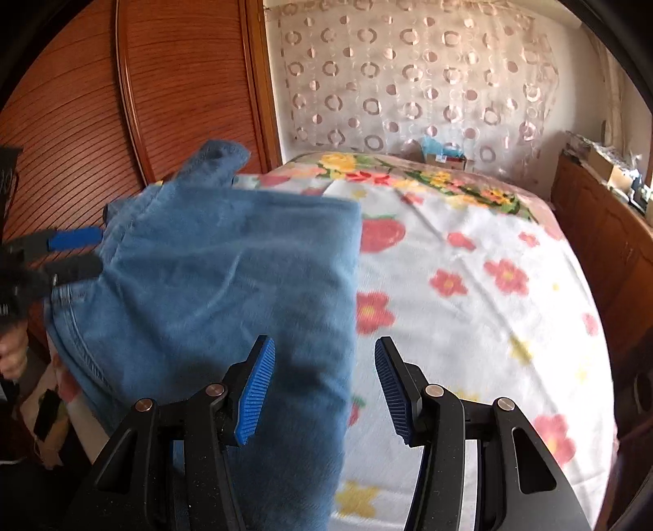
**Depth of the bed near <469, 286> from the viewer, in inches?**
8.0 inches.

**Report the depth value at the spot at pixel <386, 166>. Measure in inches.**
45.6 inches.

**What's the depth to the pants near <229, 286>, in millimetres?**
179 millimetres.

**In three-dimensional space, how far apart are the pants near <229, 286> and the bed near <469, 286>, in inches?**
8.0 inches.

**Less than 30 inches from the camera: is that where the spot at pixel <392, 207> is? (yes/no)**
Yes.

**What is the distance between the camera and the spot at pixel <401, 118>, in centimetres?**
154.7 centimetres.

